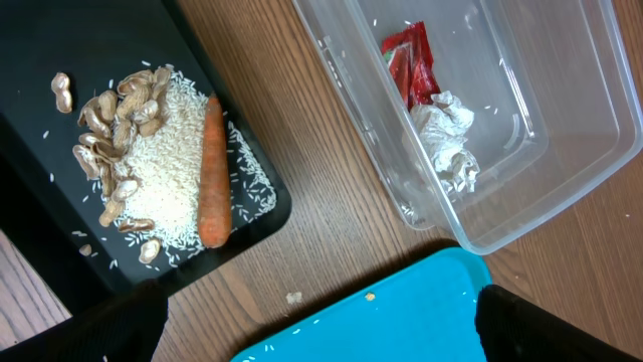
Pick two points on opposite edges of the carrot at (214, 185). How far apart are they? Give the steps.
True span ≈ 12.4 cm
Opposite edges: (214, 97), (214, 246)
Span in the image = 246 − 97 = 149 px
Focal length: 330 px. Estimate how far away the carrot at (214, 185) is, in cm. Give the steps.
Depth = focal length × true span ÷ span in the image = 330 × 12.4 ÷ 149 = 27.5 cm
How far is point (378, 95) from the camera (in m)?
0.30
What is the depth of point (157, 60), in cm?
26.5
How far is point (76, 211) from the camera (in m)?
0.27
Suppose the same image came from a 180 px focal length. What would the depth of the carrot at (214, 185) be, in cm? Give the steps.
Depth = focal length × true span ÷ span in the image = 180 × 12.4 ÷ 149 = 15.0 cm
